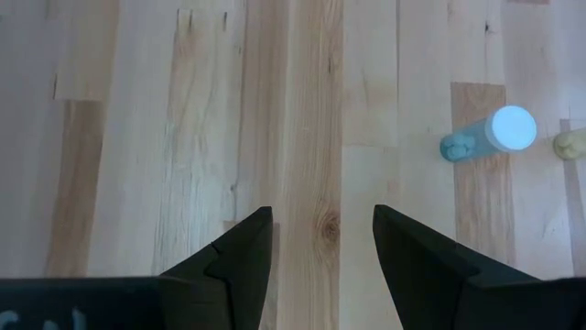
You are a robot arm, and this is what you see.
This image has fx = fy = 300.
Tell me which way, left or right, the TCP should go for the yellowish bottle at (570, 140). right
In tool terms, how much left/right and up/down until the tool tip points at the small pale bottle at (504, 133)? right: 109 mm / up: 17 mm
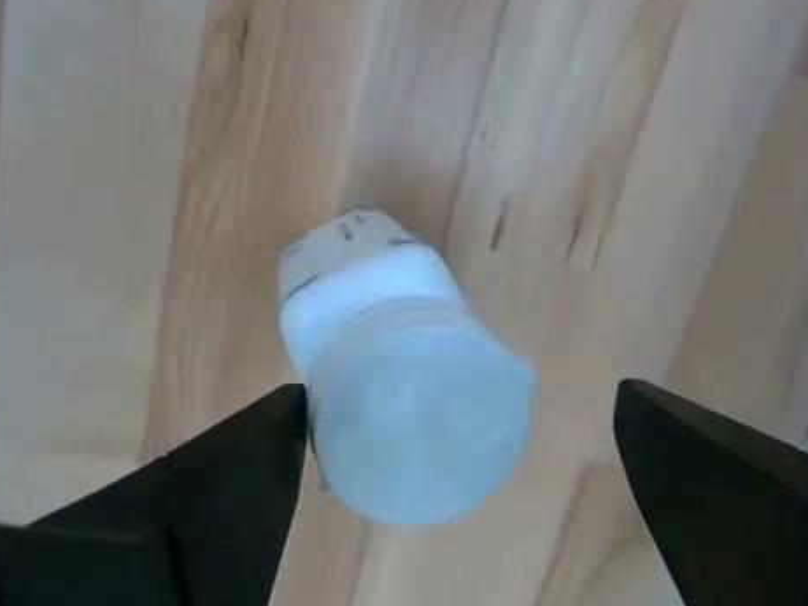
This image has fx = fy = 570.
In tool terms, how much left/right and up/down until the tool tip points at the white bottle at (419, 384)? left: 8 mm / up: 12 mm
